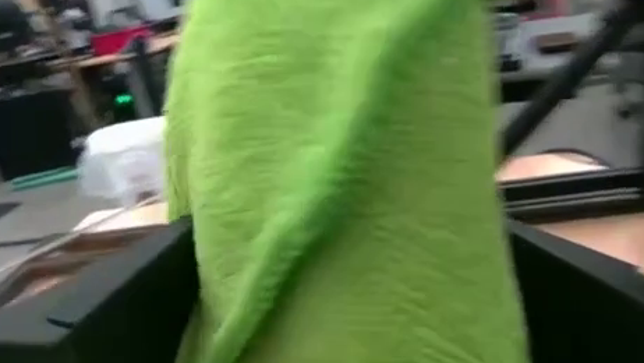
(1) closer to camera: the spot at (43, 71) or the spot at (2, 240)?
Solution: the spot at (2, 240)
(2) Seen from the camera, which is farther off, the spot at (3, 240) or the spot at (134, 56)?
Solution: the spot at (134, 56)
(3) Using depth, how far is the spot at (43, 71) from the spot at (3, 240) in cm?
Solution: 198 centimetres
